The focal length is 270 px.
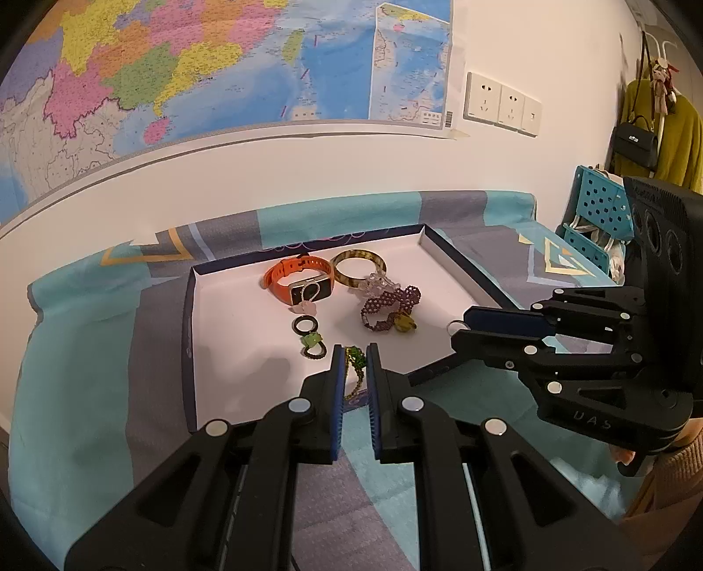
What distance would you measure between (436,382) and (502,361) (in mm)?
93

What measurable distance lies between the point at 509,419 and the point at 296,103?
1.323 ft

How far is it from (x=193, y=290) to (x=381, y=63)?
367 millimetres

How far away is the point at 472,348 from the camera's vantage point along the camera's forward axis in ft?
0.47

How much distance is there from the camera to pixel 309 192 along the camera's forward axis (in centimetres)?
35.6

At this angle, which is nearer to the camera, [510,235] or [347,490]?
[347,490]

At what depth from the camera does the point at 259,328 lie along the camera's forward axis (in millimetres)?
238

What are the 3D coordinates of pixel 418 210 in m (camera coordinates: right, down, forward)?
(0.106, -0.121, 0.424)

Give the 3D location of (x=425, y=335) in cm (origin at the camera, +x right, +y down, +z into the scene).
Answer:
(6.8, 4.9, 24.5)

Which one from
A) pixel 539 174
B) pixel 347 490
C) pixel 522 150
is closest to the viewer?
pixel 347 490

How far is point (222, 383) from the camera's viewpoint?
0.623 ft

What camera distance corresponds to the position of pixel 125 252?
0.26 meters

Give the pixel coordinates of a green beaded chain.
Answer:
[355,361]

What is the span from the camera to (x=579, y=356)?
0.298ft

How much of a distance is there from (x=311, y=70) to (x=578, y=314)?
0.36 m

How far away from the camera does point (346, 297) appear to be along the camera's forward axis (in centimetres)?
27.8

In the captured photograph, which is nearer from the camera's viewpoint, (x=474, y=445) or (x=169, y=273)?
(x=474, y=445)

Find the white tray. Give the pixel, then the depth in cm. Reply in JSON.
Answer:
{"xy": [229, 352], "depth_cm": 21.4}

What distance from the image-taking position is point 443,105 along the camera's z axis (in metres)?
0.35
